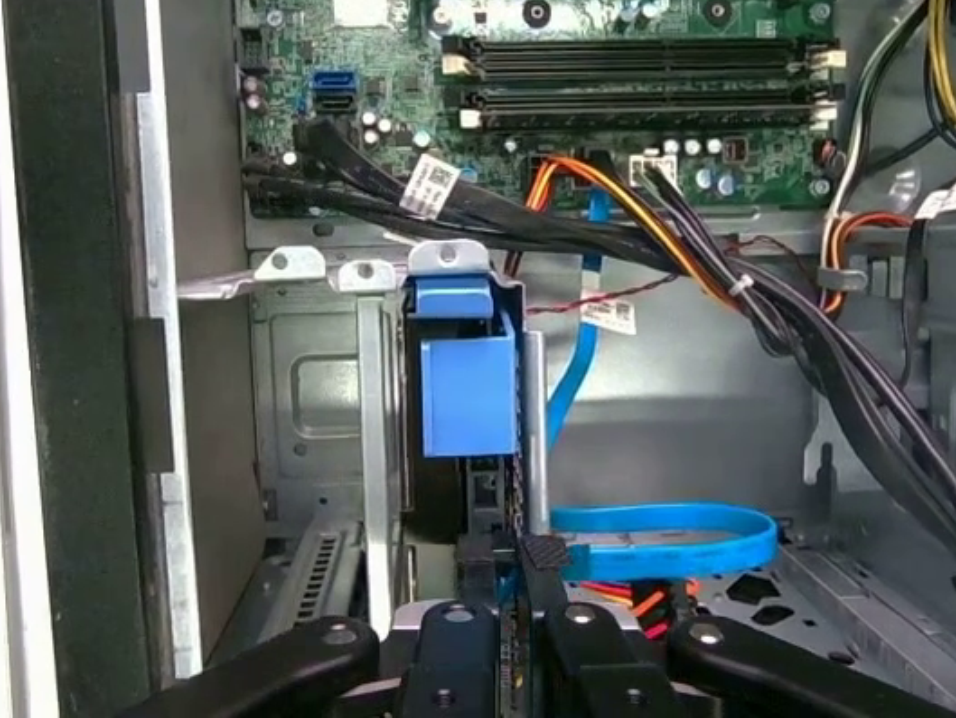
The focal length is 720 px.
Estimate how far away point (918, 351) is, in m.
0.253
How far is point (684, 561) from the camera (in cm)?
16.7
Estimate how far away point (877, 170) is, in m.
0.314
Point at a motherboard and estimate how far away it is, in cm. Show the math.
Position in the image: (494, 11)
Edges: (237, 28), (832, 28)
Span in pixels = 832 - 237 = 595 px
Physical span ≈ 24.6 cm
Distance = focal length × physical span / span in pixels = 720 × 24.6 / 595 = 29.8 cm
